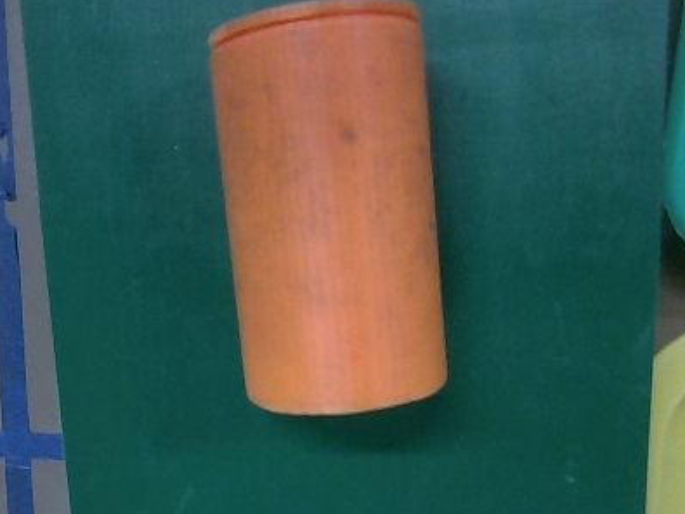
Query: Range to the orange cylinder?
Result: The camera is 0.146 meters from the orange cylinder.
Query: Can I get the width of the orange cylinder?
Result: 0.041 meters, roughly.
Query: Before I go further, how long is the orange cylinder?
Result: That's around 0.076 meters.
